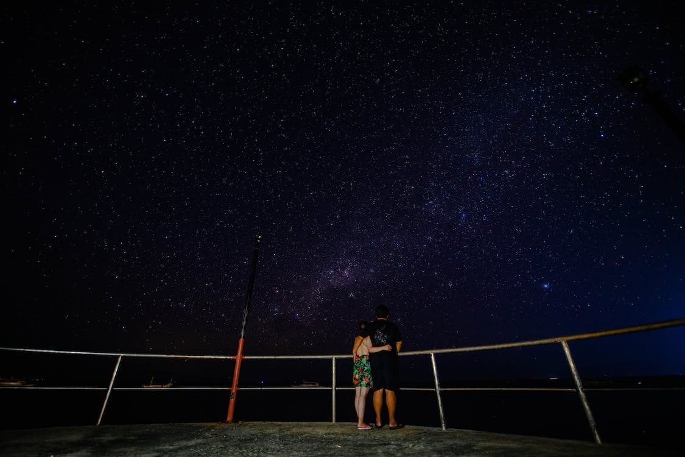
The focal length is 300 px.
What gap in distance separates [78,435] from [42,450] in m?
0.77

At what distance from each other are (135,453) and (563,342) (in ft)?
14.3

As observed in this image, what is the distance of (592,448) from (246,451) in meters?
3.14

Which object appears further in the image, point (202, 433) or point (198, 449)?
point (202, 433)

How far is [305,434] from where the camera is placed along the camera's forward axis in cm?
376

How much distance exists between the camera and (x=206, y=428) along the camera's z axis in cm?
412

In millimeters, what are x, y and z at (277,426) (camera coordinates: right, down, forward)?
(-928, 2823, 4316)

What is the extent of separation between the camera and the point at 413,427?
4125 mm

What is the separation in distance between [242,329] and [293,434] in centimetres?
204

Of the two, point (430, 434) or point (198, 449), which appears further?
point (430, 434)

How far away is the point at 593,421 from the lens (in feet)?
8.95

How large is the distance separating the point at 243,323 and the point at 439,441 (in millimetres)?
3518

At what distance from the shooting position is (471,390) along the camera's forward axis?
3.69 metres

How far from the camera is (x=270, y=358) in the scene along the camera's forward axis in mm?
5141

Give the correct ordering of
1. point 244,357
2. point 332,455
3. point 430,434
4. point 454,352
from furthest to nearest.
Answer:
point 244,357
point 454,352
point 430,434
point 332,455

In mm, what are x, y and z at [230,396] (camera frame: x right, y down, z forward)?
(-1834, 2756, 4961)

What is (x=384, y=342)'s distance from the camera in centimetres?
411

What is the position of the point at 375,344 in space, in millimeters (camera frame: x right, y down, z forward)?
(458, 1588, 4148)

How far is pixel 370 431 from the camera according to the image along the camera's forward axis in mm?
3881

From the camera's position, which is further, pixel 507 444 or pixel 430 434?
pixel 430 434

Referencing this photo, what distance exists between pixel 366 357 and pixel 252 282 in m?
2.47

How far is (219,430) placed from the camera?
3990 millimetres

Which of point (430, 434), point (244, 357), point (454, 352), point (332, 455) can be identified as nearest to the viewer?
point (332, 455)
